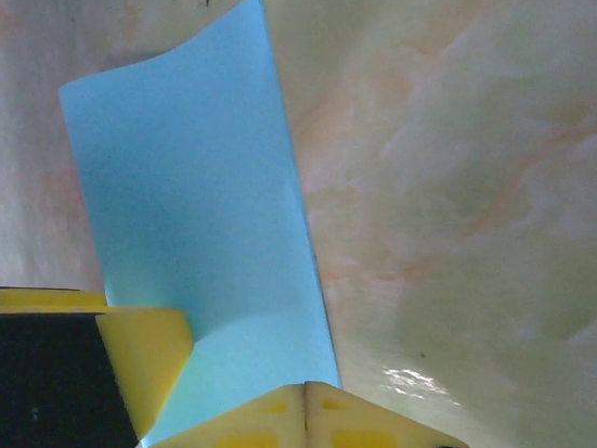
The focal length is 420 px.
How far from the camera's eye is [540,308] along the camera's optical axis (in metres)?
0.08

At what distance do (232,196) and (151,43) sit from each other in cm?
6.3

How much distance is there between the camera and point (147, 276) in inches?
6.33

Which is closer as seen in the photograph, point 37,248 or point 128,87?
point 128,87

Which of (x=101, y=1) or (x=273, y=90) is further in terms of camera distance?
(x=101, y=1)

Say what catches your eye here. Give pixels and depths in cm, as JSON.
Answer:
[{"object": "small glare", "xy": [413, 379], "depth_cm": 9.9}]

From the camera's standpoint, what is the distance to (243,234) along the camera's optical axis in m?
0.13

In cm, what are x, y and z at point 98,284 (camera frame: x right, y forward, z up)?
(-10.2, 21.3, -3.1)

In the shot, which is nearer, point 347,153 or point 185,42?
point 347,153

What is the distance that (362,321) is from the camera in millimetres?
106

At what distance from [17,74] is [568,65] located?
26.1cm

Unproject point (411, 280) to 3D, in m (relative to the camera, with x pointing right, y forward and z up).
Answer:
(0.026, 0.095, -0.013)

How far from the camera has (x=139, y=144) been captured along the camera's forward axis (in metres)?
0.15

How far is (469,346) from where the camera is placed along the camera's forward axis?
8.9 centimetres

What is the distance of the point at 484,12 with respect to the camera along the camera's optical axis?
0.252ft

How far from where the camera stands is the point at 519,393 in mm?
84

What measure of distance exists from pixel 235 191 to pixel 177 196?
28 mm

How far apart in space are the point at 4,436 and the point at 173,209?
79mm
